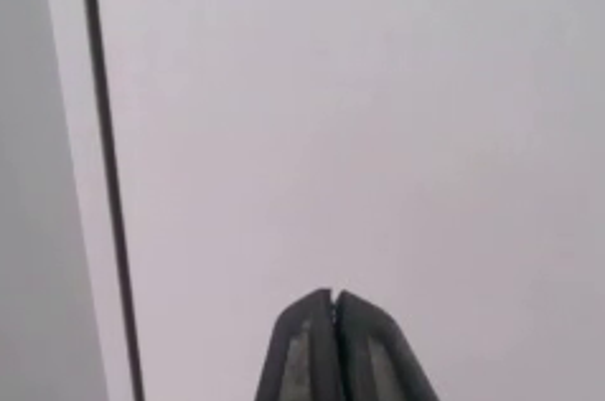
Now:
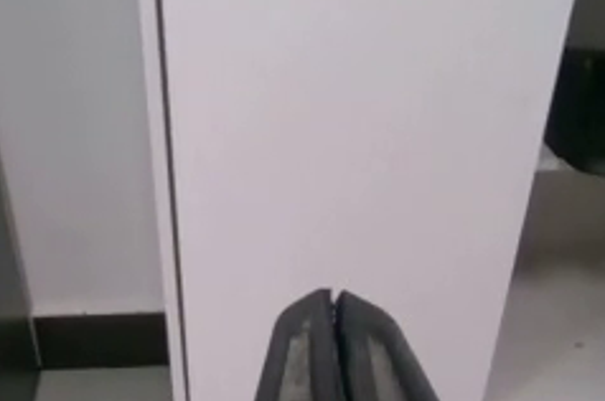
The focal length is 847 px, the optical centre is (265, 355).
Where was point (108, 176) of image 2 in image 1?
[69, 329]
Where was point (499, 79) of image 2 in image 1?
out of view
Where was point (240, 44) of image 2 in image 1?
[252, 288]
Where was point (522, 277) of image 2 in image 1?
out of view
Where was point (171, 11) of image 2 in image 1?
[132, 246]
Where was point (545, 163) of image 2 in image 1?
out of view
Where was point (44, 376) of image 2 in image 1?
out of view
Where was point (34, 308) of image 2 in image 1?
out of view
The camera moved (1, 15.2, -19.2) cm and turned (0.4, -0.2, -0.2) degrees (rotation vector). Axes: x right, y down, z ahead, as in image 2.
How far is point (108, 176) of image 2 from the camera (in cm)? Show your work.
Match in image 1: (69, 329)
Lens distortion: small
Corrected for the turn = (69, 329) rotated by (-0.4, 0.2, 0.2) degrees = (72, 334)
Parallax in y = 334 - 176 = 158 px
Pixels from centre = 334 - 355 = -21 px
Depth = (focal length * move down - pixels from centre * move ahead) / parallax = (847 * 15.2 - (-21) * (-19.2)) / 158 = (12874.4 - 403.2) / 158 = 12471.2 / 158 = 78.9 cm
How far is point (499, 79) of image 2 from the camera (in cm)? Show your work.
Match in image 1: out of view, so can't triangulate
Depth ~ 49.5 cm
